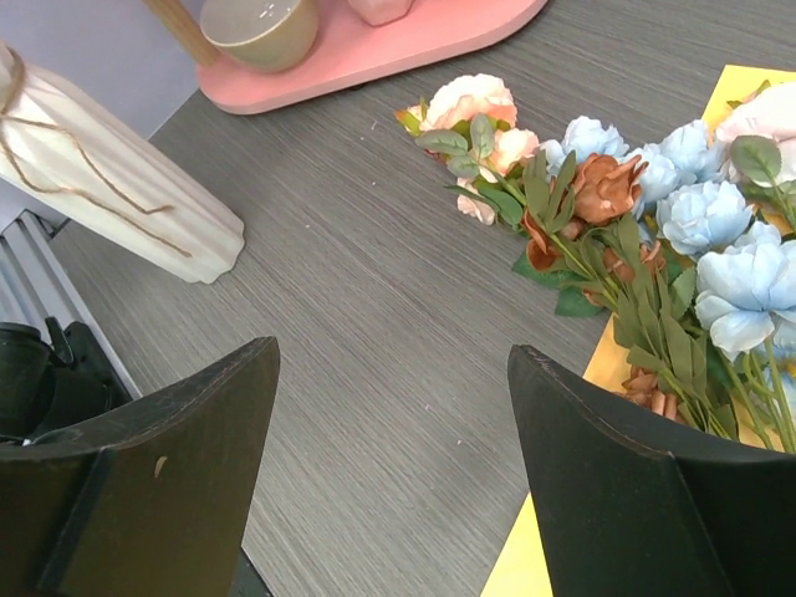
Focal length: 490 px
In the camera image, does the vase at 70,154 fail to be on the gripper's right? -> Yes
Should the operator aim the camera further right or left to frame the bowl at 266,36 in the middle? -> Left
For the longest reach from an image edge to the vase, should the arm enter from the left or right edge? -> Right
